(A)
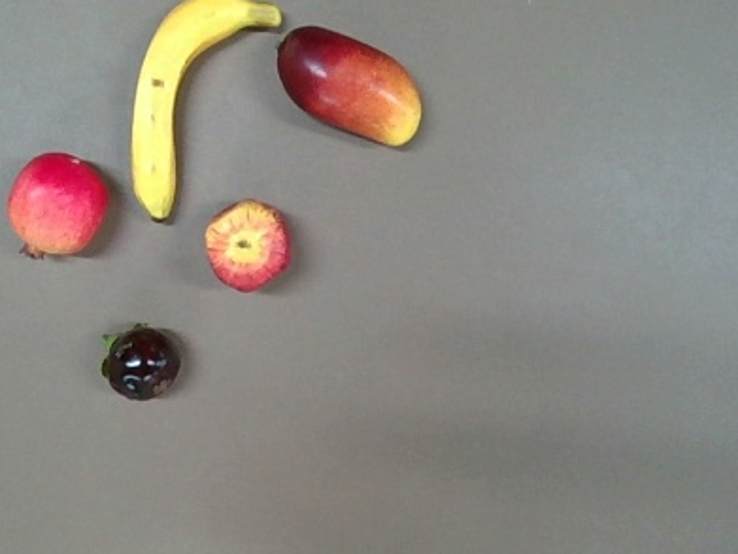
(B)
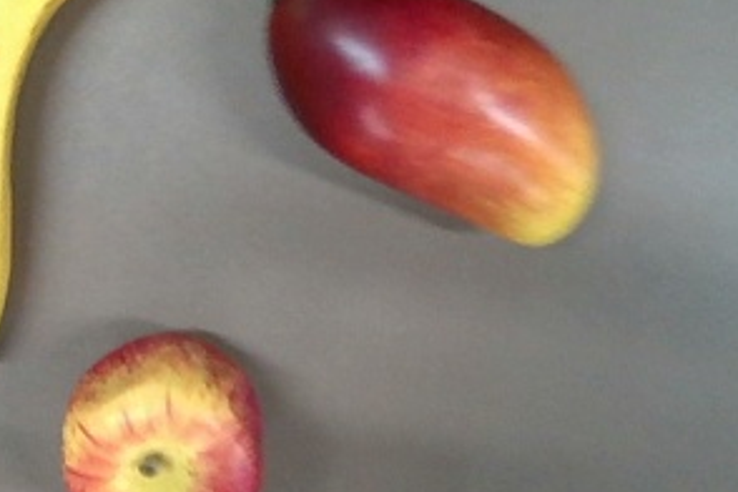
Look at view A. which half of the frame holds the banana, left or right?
left

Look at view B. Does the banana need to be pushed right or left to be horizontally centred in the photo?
right

